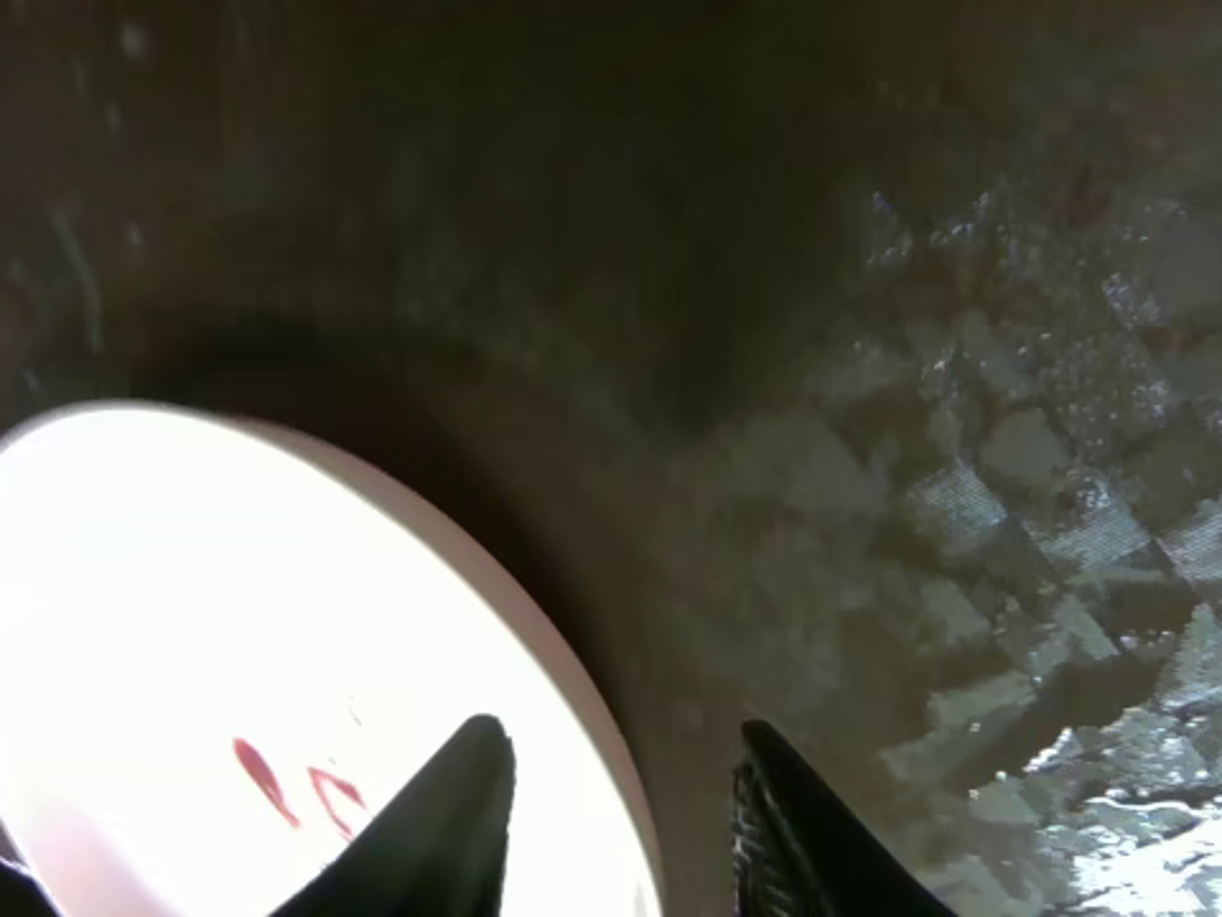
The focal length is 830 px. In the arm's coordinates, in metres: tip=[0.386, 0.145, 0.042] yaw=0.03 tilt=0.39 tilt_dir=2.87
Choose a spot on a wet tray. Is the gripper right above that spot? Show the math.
Wet tray: at (1029, 383)
Going straight down, the gripper lands at: (721, 582)
Offset right in the picture ~ 0.042 m
Offset up in the picture ~ 0.038 m
Picture right, in the arm's axes = (cos(yaw), sin(yaw)) = (cos(0.03), sin(0.03)) = (1.000, 0.030)
Picture up, in the arm's axes = (-sin(yaw), cos(yaw)) = (-0.030, 1.000)
Move = offset right * picture right + offset up * picture up = 0.042 * (1.000, 0.030) + 0.038 * (-0.030, 1.000) = (0.041, 0.039) m
New position = tip + move = (0.386, 0.145) + (0.041, 0.039) = (0.427, 0.184) m
Length of the move = sqrt(0.041**2 + 0.039**2) = 0.057 m
Lined up (within 0.02 m)? 0.057 >= 0.02, so no
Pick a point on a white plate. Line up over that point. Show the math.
White plate: at (189, 666)
Going straight down, the gripper lands at: (721, 582)
Offset right in the picture ~ -0.134 m
Offset up in the picture ~ -0.049 m
Picture right, in the arm's axes = (cos(yaw), sin(yaw)) = (cos(0.03), sin(0.03)) = (1.000, 0.030)
Picture up, in the arm's axes = (-sin(yaw), cos(yaw)) = (-0.030, 1.000)
Move = offset right * picture right + offset up * picture up = -0.134 * (1.000, 0.030) + (-0.049) * (-0.030, 1.000) = (-0.133, -0.053) m
New position = tip + move = (0.386, 0.145) + (-0.133, -0.053) = (0.253, 0.092) m
Length of the move = sqrt((-0.133)**2 + (-0.053)**2) = 0.143 m
Lined up to begin with (within 0.02 m)? 0.143 >= 0.02, so no
